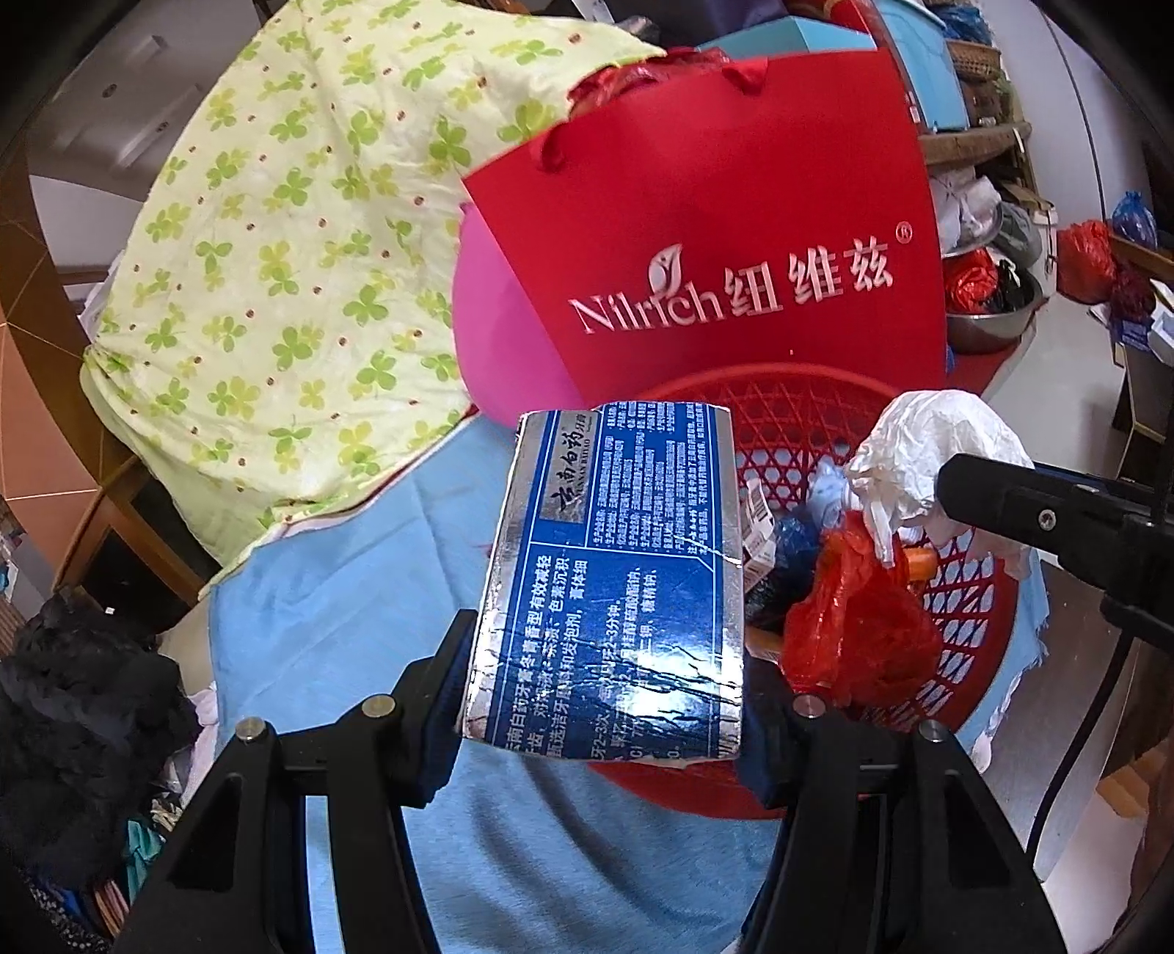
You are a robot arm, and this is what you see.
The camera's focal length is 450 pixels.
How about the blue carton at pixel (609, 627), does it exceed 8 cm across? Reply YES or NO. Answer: NO
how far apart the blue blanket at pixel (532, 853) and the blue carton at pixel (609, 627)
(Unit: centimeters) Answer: ~24.9 cm
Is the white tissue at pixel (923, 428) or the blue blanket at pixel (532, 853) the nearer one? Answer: The white tissue
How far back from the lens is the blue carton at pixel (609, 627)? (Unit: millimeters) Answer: ~87 mm
